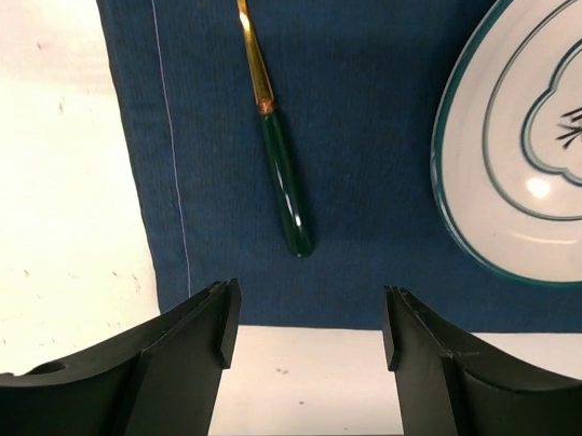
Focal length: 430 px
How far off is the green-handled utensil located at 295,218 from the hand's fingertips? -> 82 mm
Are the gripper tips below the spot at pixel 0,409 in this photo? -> no
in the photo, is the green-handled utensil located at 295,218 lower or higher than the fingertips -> higher
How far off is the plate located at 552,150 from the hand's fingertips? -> 149 mm
